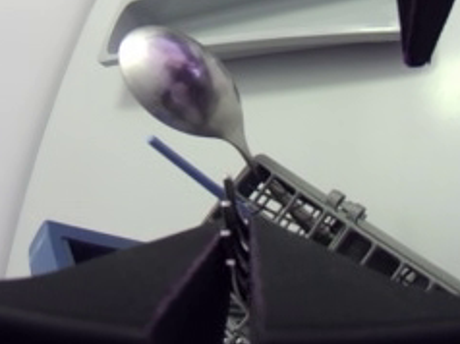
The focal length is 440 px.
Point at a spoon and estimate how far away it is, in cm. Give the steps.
Position in the image: (174, 82)
Endpoints: (122, 37), (245, 135)
Size in the image = √((245 - 122)² + (135 - 37)²) = 157 px
Physical size ≈ 6.9 cm
Depth = focal length · physical size / size in the image = 440 · 6.9 / 157 = 19.3 cm
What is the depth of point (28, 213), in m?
0.556
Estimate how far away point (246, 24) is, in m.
0.452
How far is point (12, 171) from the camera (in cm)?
58.7
